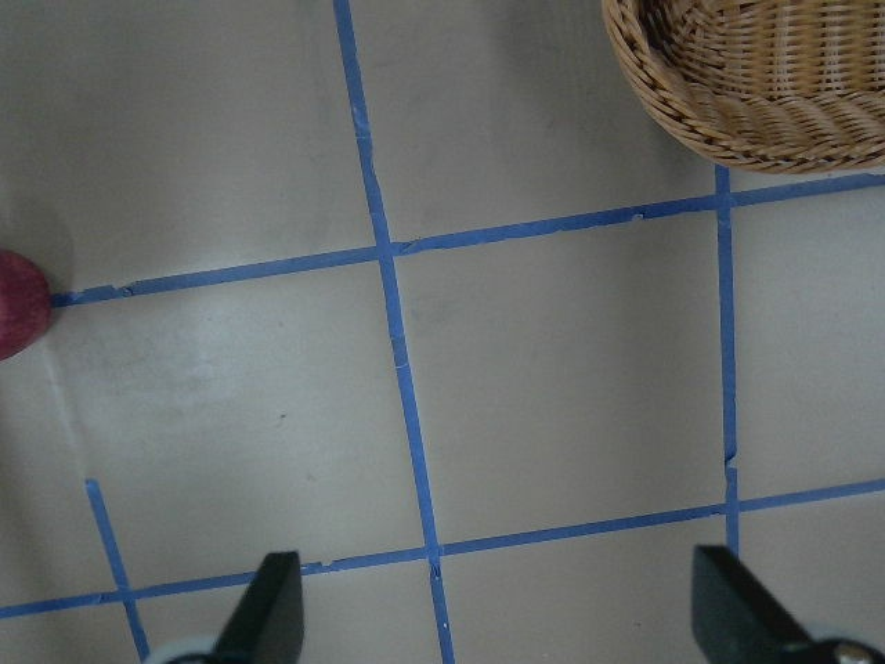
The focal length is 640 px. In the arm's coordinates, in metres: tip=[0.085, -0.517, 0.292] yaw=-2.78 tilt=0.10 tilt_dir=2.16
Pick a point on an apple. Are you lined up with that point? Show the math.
Apple: pixel (22, 282)
Spot straight below the gripper: (453, 325)
Error right in the image ~ -0.277 m
Error up in the image ~ 0.043 m
Image right, in the arm's axes = (cos(yaw), sin(yaw)) = (cos(-2.78), sin(-2.78)) = (-0.935, -0.354)
Image up, in the arm's axes = (-sin(yaw), cos(yaw)) = (0.354, -0.935)
Move = error right * image right + error up * image up = -0.277 * (-0.935, -0.354) + 0.043 * (0.354, -0.935) = (0.274, 0.058) m
New position = tip + move = (0.085, -0.517) + (0.274, 0.058) = (0.359, -0.459) m
Length of the move = sqrt(0.274**2 + 0.058**2) = 0.280 m
Lined up (within 0.02 m)? 0.280 >= 0.02, so no
